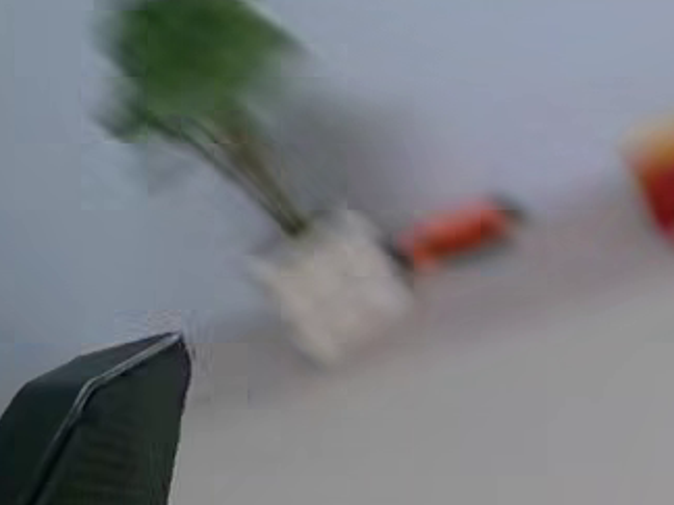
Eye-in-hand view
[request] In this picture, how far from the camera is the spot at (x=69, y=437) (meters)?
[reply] 0.070 m
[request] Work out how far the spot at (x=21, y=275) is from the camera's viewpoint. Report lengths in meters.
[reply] 0.872 m
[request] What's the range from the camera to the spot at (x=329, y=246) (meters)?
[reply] 0.573 m
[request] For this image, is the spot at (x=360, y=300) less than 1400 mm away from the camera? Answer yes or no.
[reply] Yes
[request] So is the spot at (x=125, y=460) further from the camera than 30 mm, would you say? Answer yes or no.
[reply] Yes
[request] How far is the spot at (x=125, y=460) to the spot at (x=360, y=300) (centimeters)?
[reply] 50.1 cm
